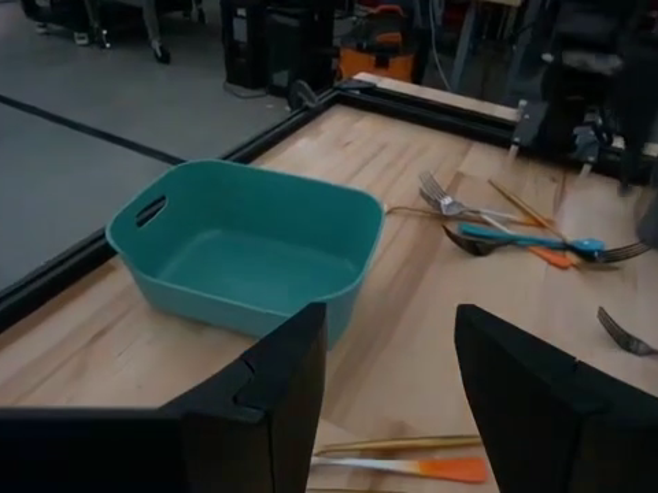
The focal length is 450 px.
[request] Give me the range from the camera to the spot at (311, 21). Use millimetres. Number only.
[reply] 2888
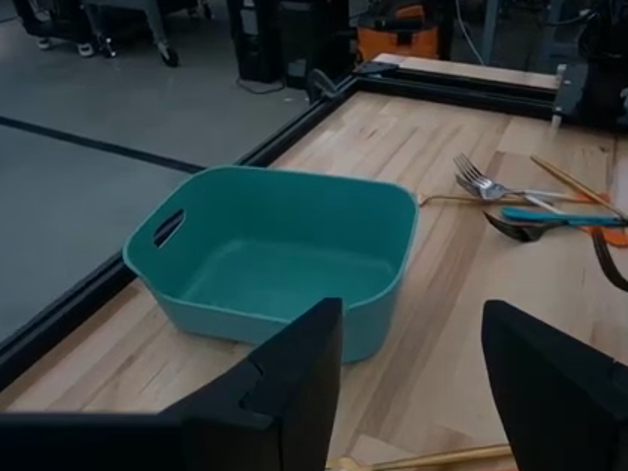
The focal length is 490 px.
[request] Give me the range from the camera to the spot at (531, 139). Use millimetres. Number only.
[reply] 613
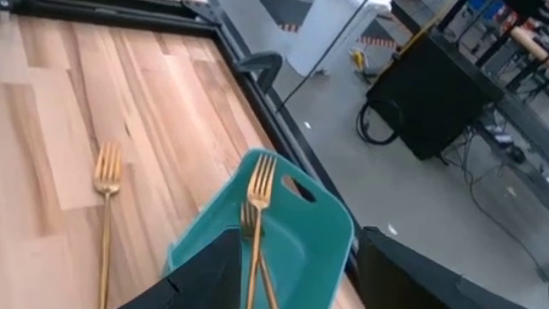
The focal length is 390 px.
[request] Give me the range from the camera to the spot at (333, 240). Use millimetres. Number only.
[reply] 432
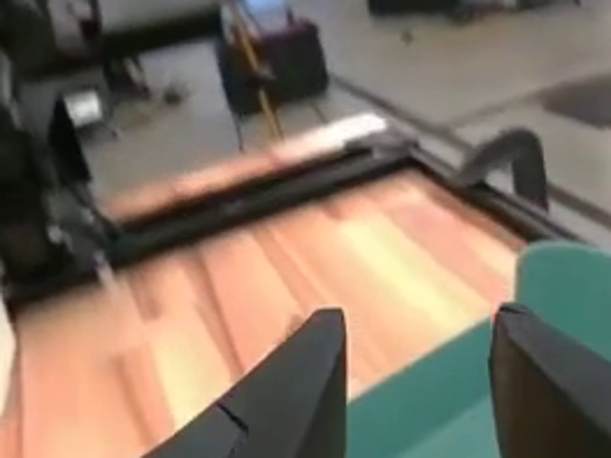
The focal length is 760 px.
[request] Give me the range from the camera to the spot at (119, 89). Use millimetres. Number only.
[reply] 3789
